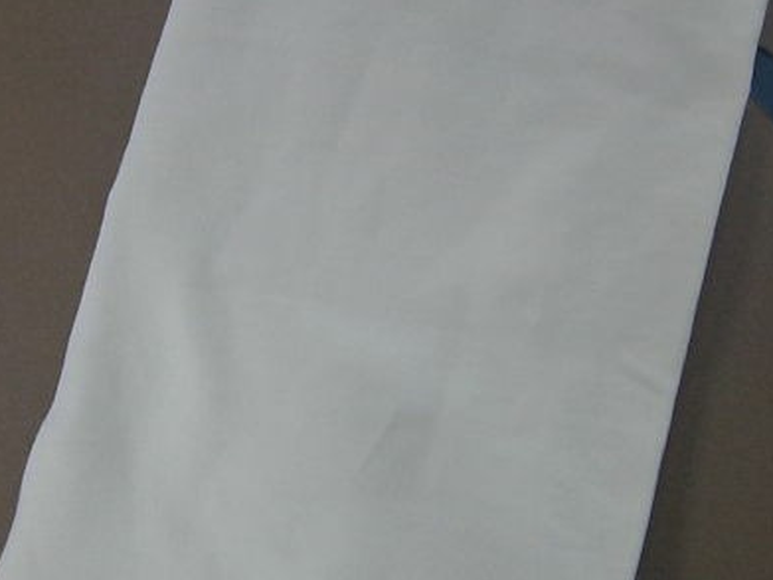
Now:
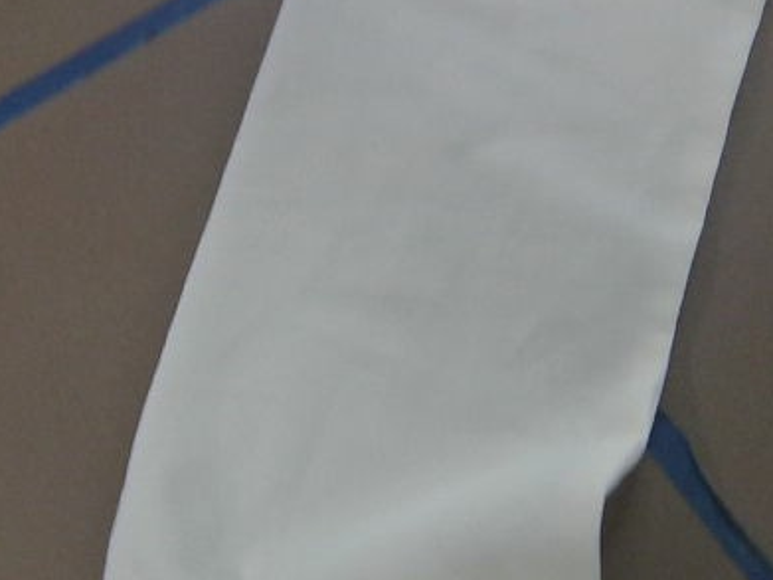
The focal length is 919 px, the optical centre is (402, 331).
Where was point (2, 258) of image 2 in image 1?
out of view
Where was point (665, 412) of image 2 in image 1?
[765, 48]
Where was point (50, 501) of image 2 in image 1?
[55, 171]
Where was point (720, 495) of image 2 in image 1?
out of view
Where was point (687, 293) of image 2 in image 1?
out of view
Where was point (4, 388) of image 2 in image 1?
out of view
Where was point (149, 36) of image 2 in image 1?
out of view
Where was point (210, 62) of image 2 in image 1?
out of view
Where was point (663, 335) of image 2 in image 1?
out of view
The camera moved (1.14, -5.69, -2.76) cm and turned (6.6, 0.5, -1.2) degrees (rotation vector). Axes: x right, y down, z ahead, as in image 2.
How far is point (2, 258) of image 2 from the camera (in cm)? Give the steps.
In image 1: out of view, so can't triangulate
Depth ≈ 26.1 cm
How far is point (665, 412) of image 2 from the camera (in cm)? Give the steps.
In image 1: (765, 48)
Lens distortion: small
With the camera's turn undone = (765, 48) rotated by (-6.6, -0.5, 1.2) degrees = (751, 168)
Disparity in y = 168 − 412 = -244 px
Pixels from centre = 168 − 331 = -163 px
Depth = (focal length × move down − pixels from centre × move ahead) / disparity = (919 × (-5.69) − (-163) × (-2.76)) / (-244) = (-5229.11 − 449.88) / (-244) = -5678.99 / (-244) = 23.3 cm
